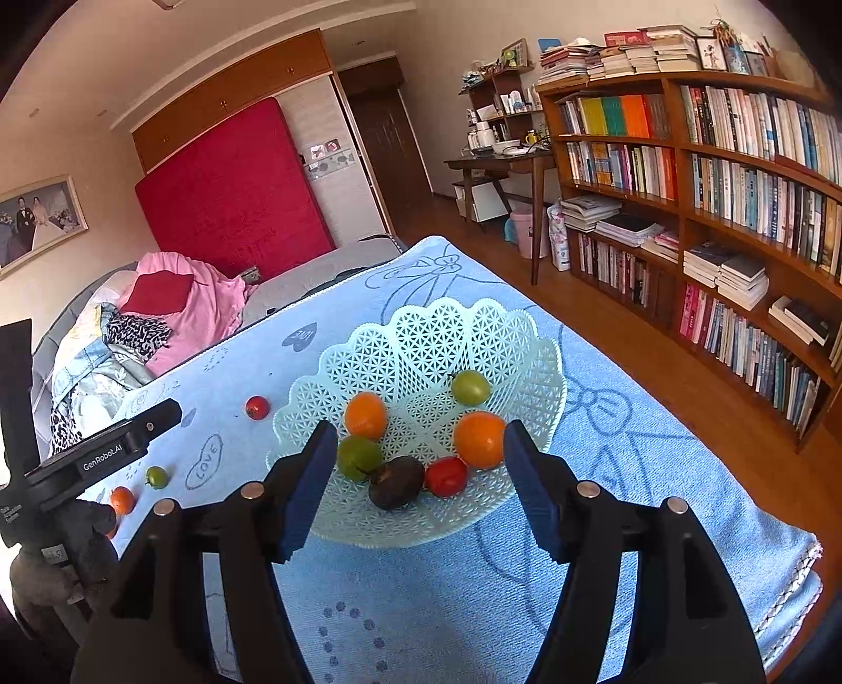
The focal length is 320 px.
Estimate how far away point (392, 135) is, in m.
4.572
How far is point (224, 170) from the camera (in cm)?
233.6
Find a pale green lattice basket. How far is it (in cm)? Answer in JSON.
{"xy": [474, 337], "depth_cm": 27.5}
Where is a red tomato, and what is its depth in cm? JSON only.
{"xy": [446, 475], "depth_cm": 18.6}
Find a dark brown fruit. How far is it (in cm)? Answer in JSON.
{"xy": [396, 482], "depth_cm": 19.0}
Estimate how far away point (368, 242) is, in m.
2.159
